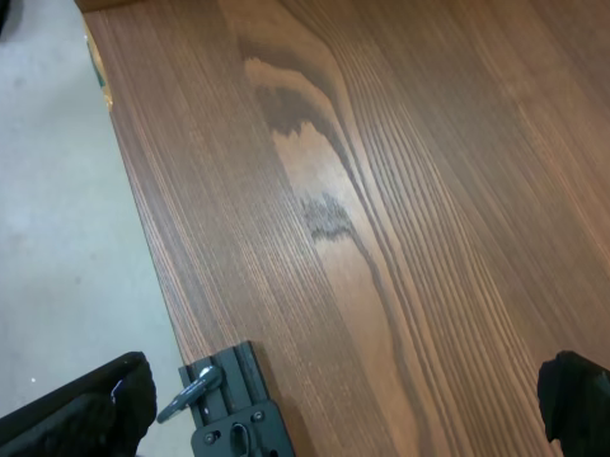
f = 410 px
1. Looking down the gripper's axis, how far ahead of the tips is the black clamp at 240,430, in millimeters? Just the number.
147
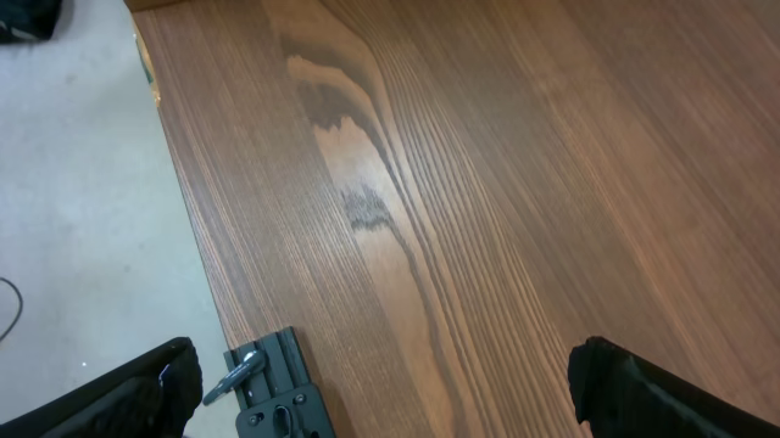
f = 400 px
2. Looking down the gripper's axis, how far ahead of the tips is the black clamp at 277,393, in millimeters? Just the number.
164
